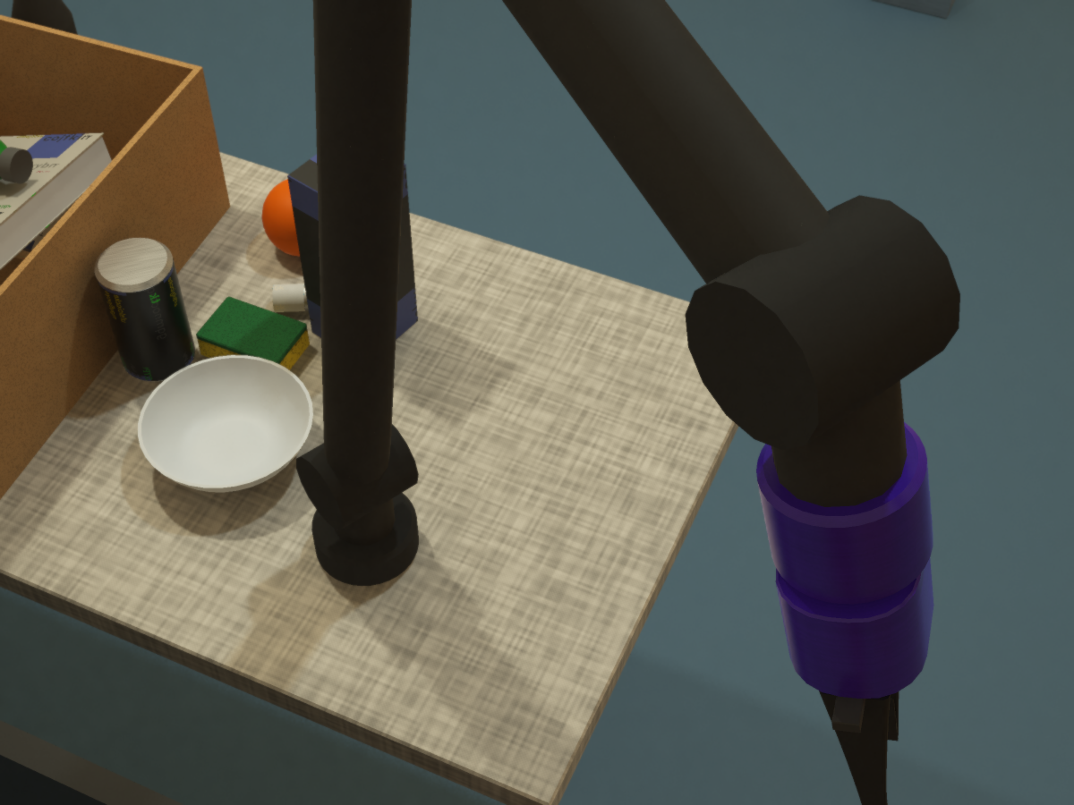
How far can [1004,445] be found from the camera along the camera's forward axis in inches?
87.70

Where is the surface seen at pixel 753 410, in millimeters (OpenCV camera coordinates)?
(75, 3, 515)

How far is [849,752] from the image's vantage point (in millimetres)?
652

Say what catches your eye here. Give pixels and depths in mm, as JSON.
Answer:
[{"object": "sponge", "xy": [252, 334], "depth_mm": 1332}]

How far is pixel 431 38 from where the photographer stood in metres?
2.888

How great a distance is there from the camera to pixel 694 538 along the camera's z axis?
211.2 cm

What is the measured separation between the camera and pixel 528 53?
2.859 m

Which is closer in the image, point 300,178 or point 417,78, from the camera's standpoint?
point 300,178

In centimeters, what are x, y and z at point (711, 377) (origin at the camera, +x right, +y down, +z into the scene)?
(6.2, -0.9, 52.7)

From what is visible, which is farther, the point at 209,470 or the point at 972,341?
the point at 972,341

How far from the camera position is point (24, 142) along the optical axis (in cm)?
138.6

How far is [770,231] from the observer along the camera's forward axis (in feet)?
1.655

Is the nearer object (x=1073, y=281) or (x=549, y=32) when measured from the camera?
(x=549, y=32)

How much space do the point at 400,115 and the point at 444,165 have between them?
185.9 centimetres

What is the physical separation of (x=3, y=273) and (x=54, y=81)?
0.194m

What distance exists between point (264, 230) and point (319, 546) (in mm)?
415

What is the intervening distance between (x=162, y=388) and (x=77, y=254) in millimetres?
133

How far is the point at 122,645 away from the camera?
1.991m
